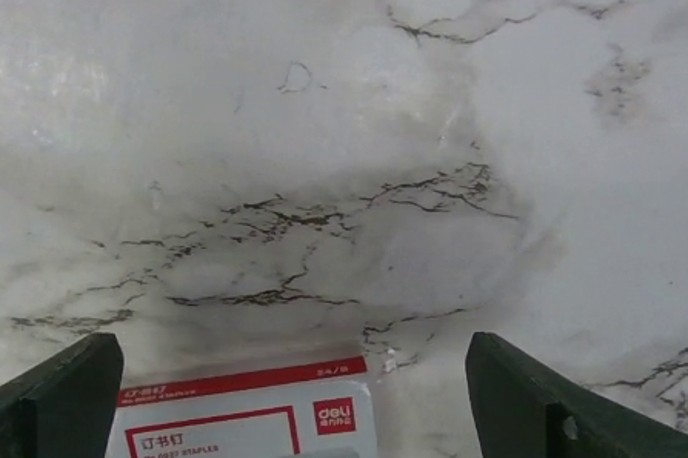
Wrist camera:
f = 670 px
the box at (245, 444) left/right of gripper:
Left.
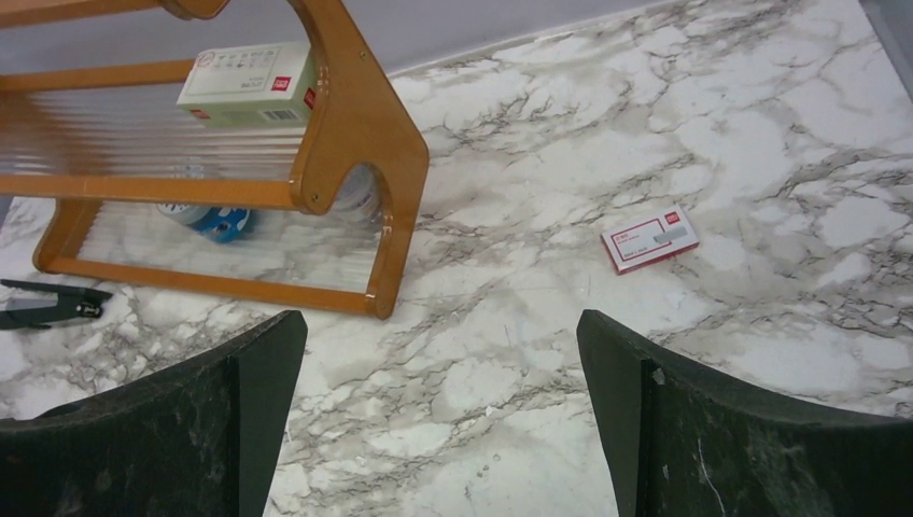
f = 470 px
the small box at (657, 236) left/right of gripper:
Right.
